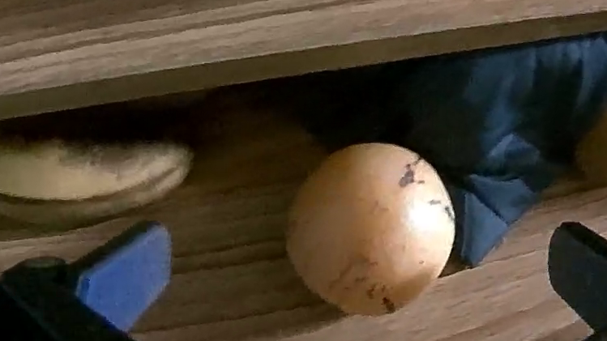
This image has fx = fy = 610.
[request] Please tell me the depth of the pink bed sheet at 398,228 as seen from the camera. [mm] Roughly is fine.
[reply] not in this picture
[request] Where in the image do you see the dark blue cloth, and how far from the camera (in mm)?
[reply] 515,111, 182 mm
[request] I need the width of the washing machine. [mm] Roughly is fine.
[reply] washing machine not visible
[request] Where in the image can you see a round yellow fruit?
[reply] 370,228
